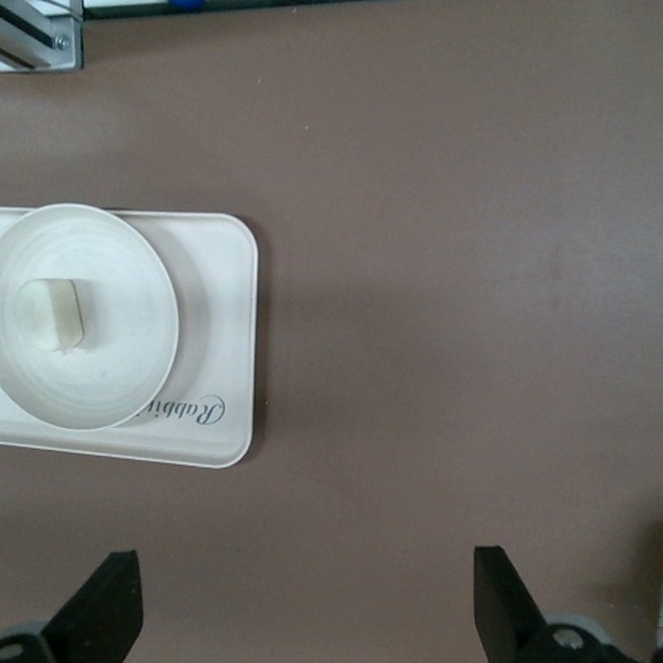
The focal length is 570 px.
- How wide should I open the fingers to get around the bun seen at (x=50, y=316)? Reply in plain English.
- Just about 2 inches.
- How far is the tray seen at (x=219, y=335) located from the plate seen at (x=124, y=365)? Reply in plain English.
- I get 4 inches.
